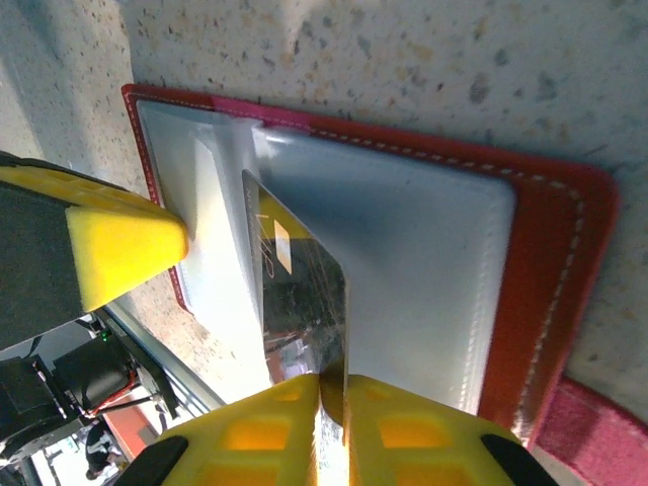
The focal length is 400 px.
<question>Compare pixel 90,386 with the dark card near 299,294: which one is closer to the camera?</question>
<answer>the dark card near 299,294</answer>
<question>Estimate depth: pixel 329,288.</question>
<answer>0.080m</answer>
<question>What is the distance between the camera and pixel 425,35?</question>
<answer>0.064m</answer>
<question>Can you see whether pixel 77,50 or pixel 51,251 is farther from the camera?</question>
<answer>pixel 77,50</answer>
